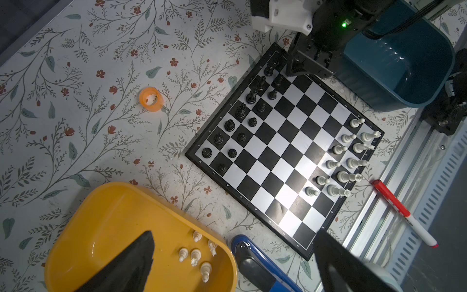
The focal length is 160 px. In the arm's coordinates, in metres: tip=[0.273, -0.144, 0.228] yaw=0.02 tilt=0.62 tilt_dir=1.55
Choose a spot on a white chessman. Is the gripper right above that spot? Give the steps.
White chessman: pixel (367, 136)
Going straight down, the gripper lands at: (228, 195)
Gap right in the image ≈ 0.267 m
Gap up in the image ≈ 0.101 m
Image right, in the arm's axes = (cos(yaw), sin(yaw)) = (cos(0.02), sin(0.02)) = (1.000, 0.020)
Image up, in the arm's axes = (-sin(yaw), cos(yaw)) = (-0.020, 1.000)
Move = gap right × image right + gap up × image up = 0.267 × (1.000, 0.020) + 0.101 × (-0.020, 1.000) = (0.265, 0.106) m
Target = tip + move = (0.273, -0.144) + (0.265, 0.106) = (0.538, -0.038) m
Distance to move = √(0.265² + 0.106²) = 0.285 m
Lined up (within 0.02 m)? 0.285 ≥ 0.02, so no
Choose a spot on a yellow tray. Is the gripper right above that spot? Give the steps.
Yellow tray: pixel (120, 210)
Going straight down, the gripper lands at: (228, 195)
Gap right in the image ≈ -0.192 m
Gap up in the image ≈ -0.023 m
Image right, in the arm's axes = (cos(yaw), sin(yaw)) = (cos(0.02), sin(0.02)) = (1.000, 0.020)
Image up, in the arm's axes = (-sin(yaw), cos(yaw)) = (-0.020, 1.000)
Move = gap right × image right + gap up × image up = -0.192 × (1.000, 0.020) + (-0.023) × (-0.020, 1.000) = (-0.192, -0.027) m
Target = tip + move = (0.273, -0.144) + (-0.192, -0.027) = (0.081, -0.171) m
Distance to move = √((-0.192)² + (-0.027)²) = 0.194 m
Lined up (within 0.02 m)? 0.194 ≥ 0.02, so no
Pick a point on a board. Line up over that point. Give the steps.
Board: pixel (284, 152)
Going straight down, the gripper lands at: (228, 195)
Gap right in the image ≈ 0.105 m
Gap up in the image ≈ 0.072 m
Image right, in the arm's axes = (cos(yaw), sin(yaw)) = (cos(0.02), sin(0.02)) = (1.000, 0.020)
Image up, in the arm's axes = (-sin(yaw), cos(yaw)) = (-0.020, 1.000)
Move = gap right × image right + gap up × image up = 0.105 × (1.000, 0.020) + 0.072 × (-0.020, 1.000) = (0.104, 0.074) m
Target = tip + move = (0.273, -0.144) + (0.104, 0.074) = (0.377, -0.070) m
Distance to move = √(0.104² + 0.074²) = 0.128 m
Lined up already (within 0.02 m)? 0.128 ≥ 0.02, so no
